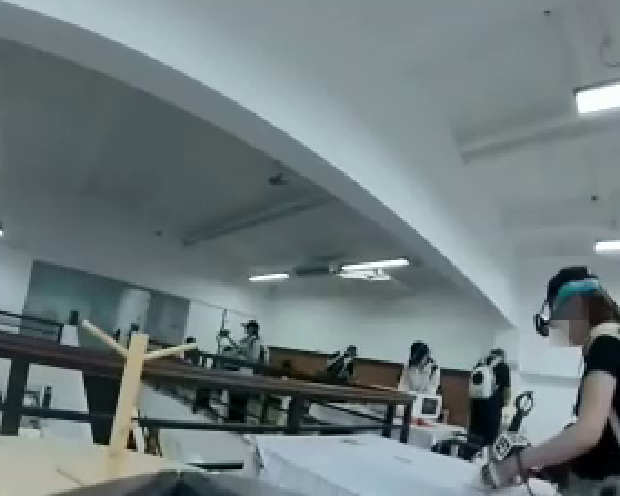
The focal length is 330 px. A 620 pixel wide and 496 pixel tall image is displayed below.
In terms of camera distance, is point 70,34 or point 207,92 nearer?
point 70,34

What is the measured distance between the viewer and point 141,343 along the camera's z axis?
355 millimetres

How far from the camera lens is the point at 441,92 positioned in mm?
3323

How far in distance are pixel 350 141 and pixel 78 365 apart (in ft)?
6.147

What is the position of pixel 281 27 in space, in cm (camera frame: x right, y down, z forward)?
(-8.7, -125.0, 183.3)

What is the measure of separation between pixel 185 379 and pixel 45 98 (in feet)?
10.866

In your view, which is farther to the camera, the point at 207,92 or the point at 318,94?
the point at 318,94

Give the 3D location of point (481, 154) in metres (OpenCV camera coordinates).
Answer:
(1.866, -1.014, 3.767)

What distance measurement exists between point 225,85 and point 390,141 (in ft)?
4.675

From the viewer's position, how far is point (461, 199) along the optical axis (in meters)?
3.560

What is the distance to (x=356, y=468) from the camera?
3.533 ft

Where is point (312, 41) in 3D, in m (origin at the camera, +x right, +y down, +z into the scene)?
(0.080, -1.263, 2.030)

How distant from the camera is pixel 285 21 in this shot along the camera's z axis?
1880mm

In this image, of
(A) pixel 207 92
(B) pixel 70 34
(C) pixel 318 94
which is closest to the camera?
(B) pixel 70 34

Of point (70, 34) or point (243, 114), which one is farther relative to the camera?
point (243, 114)

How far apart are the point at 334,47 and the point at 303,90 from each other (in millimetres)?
624

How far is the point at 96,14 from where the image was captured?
101.2 centimetres

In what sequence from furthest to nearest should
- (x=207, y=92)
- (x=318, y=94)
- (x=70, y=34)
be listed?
(x=318, y=94)
(x=207, y=92)
(x=70, y=34)

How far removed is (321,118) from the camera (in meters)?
1.914

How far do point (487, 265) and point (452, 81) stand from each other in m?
2.046

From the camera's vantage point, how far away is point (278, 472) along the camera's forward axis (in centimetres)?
98.0

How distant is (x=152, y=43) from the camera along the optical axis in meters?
1.177

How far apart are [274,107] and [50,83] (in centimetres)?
249.8
